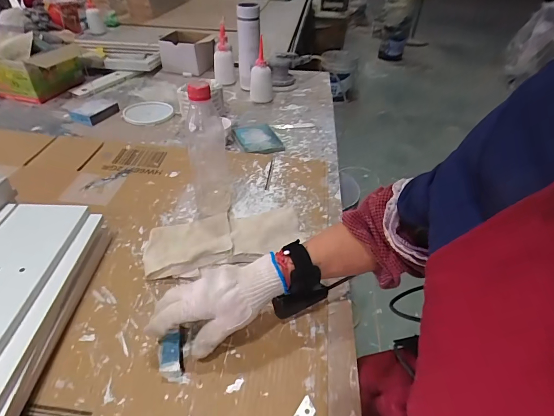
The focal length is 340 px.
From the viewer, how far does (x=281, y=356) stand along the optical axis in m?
0.407

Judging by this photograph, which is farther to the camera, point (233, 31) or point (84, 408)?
point (233, 31)

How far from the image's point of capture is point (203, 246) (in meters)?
0.505

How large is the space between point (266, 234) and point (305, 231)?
0.075 meters

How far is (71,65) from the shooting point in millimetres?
948

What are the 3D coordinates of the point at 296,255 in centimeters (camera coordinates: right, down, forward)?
(2.3, 5.5, 39.4)

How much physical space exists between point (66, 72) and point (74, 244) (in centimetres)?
70.2

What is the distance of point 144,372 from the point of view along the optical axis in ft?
1.283

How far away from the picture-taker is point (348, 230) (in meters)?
0.398

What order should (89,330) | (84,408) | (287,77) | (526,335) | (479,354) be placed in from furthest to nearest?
(287,77), (89,330), (84,408), (479,354), (526,335)

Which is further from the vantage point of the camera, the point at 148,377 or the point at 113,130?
the point at 113,130

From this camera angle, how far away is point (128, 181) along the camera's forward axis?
2.164 ft

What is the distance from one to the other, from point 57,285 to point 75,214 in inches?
4.53

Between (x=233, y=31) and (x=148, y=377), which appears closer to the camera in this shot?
(x=148, y=377)

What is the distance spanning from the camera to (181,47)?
1.077 metres

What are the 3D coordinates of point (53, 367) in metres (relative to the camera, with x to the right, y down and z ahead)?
(-0.256, 0.183, 0.392)

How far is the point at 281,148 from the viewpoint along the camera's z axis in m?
0.790

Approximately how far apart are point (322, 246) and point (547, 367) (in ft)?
0.847

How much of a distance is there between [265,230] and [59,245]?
289 millimetres

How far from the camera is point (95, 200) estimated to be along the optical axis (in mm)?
637

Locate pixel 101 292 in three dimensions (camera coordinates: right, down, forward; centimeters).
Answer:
(-23.9, 11.5, 46.6)

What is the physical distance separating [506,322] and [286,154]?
24.64 inches

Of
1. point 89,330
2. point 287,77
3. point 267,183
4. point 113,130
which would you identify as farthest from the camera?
point 287,77
